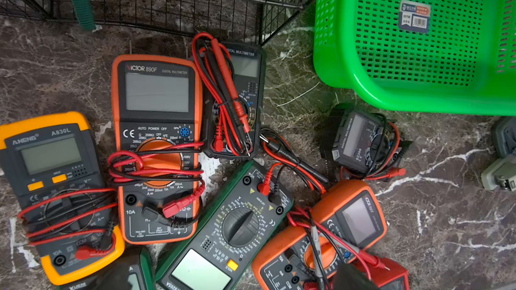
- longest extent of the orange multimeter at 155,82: 6.6 inches.
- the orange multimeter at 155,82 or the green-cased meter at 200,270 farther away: The green-cased meter.
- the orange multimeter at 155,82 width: 2.9 inches.
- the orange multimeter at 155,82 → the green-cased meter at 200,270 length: 7.6 inches.
